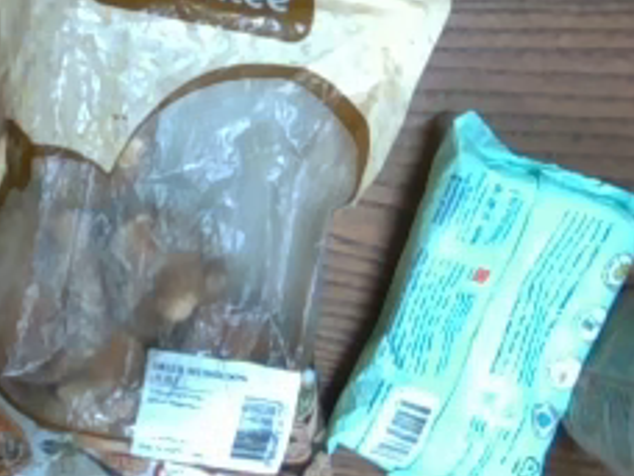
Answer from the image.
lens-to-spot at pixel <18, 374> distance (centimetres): 27.6
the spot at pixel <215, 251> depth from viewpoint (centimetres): 28.5
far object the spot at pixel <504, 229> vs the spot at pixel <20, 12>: spot at pixel <504, 229>
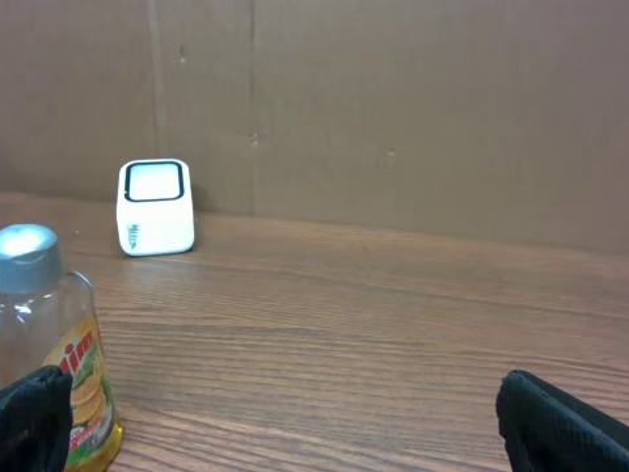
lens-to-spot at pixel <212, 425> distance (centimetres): 30.1
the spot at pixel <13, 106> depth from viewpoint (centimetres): 63.7
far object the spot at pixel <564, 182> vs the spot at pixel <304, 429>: spot at pixel <564, 182>
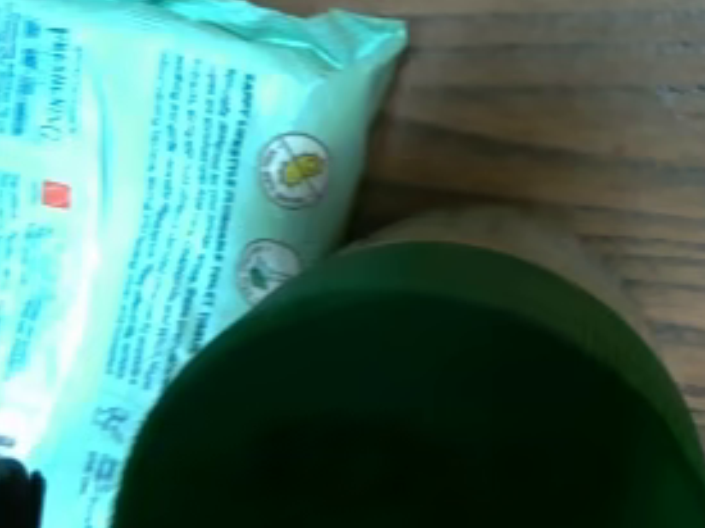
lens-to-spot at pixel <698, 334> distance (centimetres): 15.6
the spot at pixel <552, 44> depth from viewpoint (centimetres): 15.4
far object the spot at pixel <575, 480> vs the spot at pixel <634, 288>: spot at pixel <634, 288>
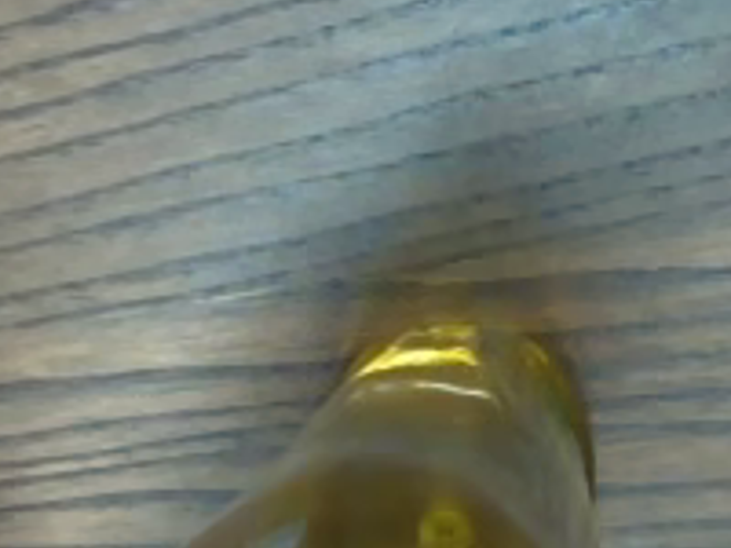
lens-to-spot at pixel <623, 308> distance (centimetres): 19.7
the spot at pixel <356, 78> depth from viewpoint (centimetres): 20.1
